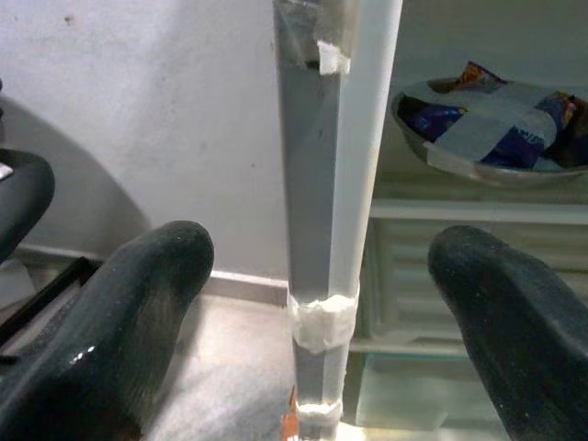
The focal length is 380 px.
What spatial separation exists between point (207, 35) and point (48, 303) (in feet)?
2.42

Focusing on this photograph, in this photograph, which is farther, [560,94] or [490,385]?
[560,94]

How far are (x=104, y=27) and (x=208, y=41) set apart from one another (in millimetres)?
160

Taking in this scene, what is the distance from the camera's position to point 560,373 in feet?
0.19

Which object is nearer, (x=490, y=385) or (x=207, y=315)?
(x=490, y=385)

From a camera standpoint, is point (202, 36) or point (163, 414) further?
point (163, 414)

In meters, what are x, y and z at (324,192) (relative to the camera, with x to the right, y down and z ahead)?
(0.009, -0.008, 0.120)

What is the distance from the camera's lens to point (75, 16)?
0.55 meters

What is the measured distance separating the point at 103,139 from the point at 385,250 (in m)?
0.57

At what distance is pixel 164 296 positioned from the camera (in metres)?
0.07

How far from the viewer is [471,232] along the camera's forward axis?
94 mm

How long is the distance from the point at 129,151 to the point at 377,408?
60.7 cm

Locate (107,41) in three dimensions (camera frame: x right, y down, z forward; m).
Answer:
(-0.292, -0.271, 0.570)

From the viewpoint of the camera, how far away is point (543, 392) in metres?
0.06

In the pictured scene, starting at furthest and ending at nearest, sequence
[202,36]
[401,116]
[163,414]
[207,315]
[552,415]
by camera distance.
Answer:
[207,315], [163,414], [202,36], [401,116], [552,415]

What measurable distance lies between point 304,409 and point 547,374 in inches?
8.55

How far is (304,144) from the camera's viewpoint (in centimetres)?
10.8

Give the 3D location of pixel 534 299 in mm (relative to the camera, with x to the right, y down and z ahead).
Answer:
(42, 14, 65)

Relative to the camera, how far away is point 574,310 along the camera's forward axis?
62 millimetres

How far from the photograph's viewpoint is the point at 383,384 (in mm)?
413

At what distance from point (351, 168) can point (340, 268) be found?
50 millimetres

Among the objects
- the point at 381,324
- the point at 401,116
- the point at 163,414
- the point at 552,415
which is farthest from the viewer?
the point at 163,414

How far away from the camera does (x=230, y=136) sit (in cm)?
65.5
